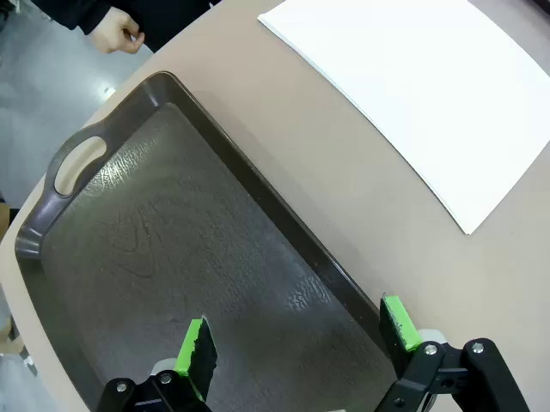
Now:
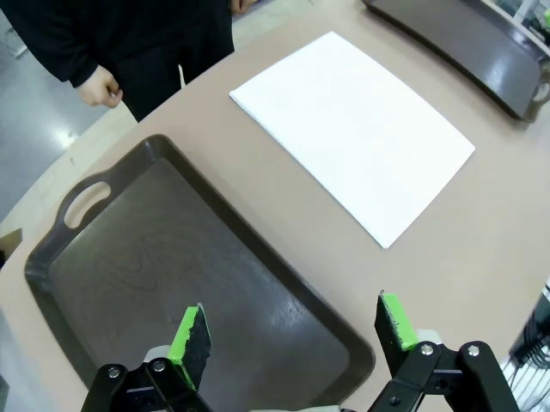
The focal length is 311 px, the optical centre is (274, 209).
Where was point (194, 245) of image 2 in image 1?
[204, 218]
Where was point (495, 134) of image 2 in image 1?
out of view
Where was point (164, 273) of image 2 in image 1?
[165, 255]
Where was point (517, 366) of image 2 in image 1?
out of view
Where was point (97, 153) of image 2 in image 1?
hidden
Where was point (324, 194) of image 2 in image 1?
[388, 152]
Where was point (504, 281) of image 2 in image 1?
out of view
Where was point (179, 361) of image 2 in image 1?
on the gripper
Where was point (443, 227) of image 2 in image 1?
[539, 211]
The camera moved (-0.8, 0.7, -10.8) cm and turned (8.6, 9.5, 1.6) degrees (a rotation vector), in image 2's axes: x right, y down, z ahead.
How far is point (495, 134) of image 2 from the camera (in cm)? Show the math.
Same point in image 1: out of view, so can't triangulate
Depth by eye: about 39.6 cm
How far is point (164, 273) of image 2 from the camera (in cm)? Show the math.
Same point in image 1: (165, 255)
Lens distortion: too large to triangulate
Depth by eye: about 34.1 cm
